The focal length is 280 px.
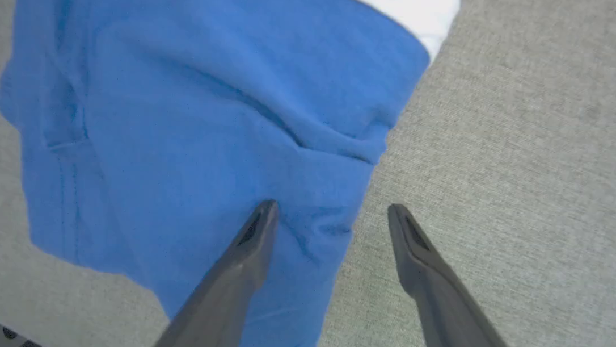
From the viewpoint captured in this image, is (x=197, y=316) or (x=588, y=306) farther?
(x=588, y=306)

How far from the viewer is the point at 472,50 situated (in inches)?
5.08

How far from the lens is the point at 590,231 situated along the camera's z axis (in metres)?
0.12

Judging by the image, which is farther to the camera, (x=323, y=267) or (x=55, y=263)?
(x=55, y=263)

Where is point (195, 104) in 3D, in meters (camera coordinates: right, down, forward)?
(-0.042, -0.026, 0.108)

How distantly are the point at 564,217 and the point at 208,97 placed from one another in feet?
0.54

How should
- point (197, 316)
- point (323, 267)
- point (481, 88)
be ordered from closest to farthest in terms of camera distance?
1. point (197, 316)
2. point (323, 267)
3. point (481, 88)

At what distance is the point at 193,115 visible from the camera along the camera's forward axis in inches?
4.22

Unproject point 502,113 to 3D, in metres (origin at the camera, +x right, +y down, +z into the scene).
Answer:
(0.090, -0.028, 0.126)

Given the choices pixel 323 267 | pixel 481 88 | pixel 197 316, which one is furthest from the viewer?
pixel 481 88

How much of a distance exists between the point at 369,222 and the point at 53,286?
0.17 meters

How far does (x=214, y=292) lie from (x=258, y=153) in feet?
0.17

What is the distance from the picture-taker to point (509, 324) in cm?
12.0

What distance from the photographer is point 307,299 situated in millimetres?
109

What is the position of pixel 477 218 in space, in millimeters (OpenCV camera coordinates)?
(77, 20, 123)

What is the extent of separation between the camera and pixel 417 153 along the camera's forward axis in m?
0.13

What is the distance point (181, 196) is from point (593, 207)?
0.18m

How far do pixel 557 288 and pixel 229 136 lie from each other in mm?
159

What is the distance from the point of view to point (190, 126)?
0.11m

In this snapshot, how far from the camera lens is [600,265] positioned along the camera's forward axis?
4.66 inches

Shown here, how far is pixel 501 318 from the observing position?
12.1 cm
